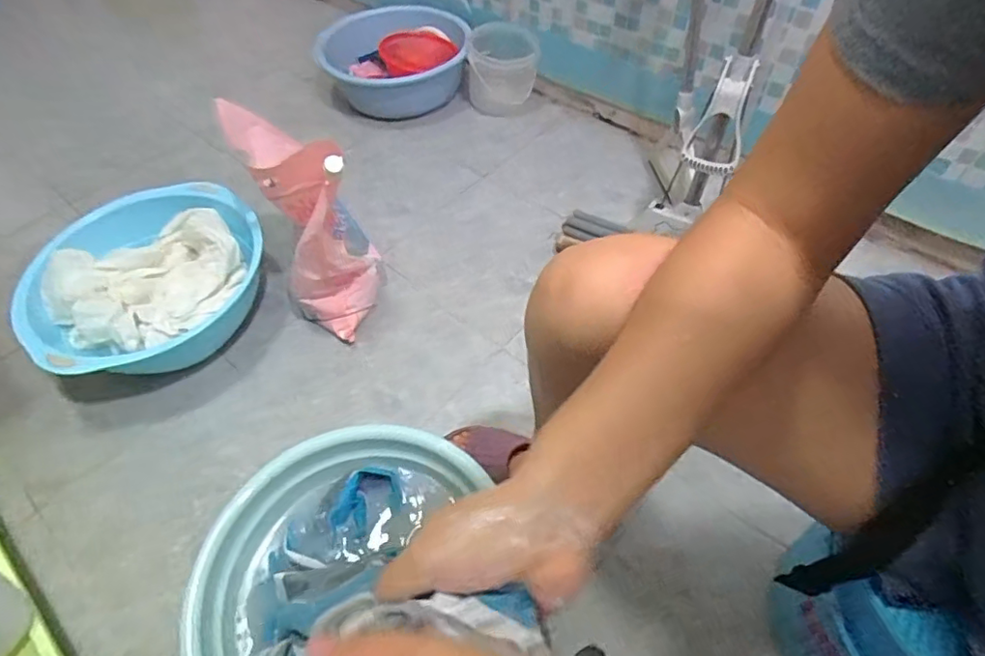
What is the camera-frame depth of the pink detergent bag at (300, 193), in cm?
86.8
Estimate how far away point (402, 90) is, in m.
1.28
